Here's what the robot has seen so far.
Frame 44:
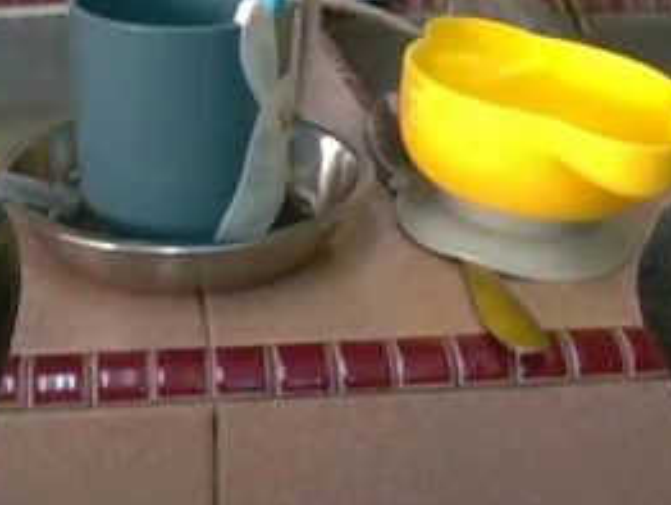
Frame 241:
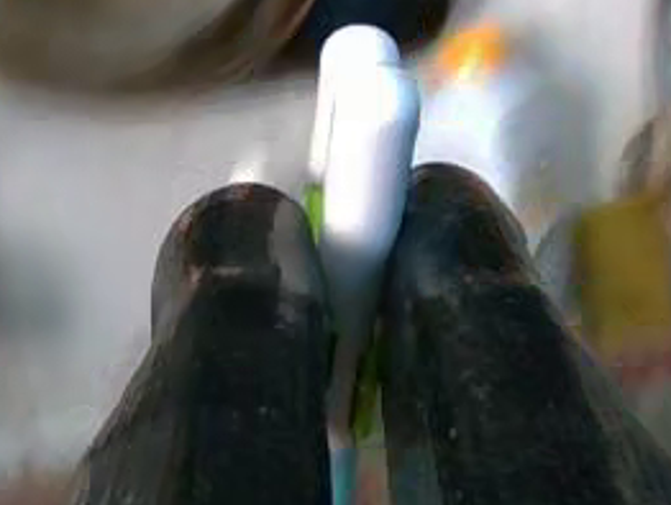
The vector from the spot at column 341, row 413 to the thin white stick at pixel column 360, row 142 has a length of 3 cm.
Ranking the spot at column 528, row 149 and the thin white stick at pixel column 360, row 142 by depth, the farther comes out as the spot at column 528, row 149.
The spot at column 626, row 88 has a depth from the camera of 71 cm.
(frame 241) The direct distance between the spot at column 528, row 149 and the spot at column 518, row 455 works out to 55 cm.
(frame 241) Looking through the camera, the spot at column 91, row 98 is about 56 cm away.
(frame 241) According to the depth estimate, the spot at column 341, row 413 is 10 cm from the camera.
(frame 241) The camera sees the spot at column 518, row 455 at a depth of 6 cm.
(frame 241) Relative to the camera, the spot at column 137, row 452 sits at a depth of 6 cm.
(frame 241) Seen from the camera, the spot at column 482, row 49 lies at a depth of 60 cm.
